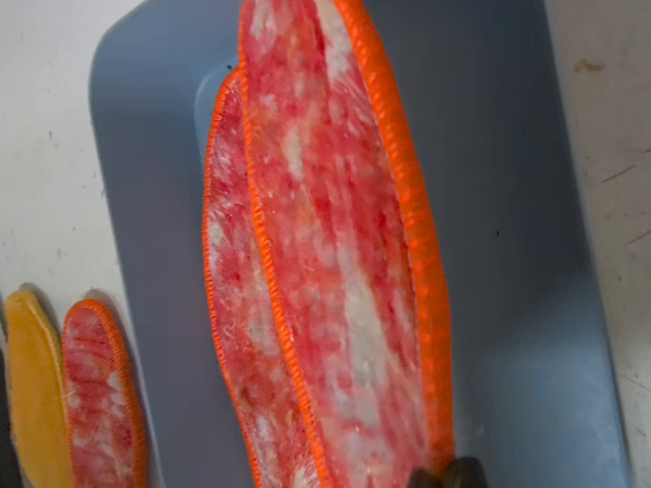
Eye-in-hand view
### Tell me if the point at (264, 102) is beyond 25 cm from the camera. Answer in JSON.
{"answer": false}

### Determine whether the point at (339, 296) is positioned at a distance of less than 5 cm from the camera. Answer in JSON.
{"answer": false}

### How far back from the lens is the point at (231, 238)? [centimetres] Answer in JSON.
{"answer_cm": 20.4}

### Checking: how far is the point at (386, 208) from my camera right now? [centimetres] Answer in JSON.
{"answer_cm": 10.8}

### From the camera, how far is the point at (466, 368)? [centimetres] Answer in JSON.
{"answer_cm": 15.3}

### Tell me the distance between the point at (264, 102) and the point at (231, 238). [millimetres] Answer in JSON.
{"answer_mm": 79}

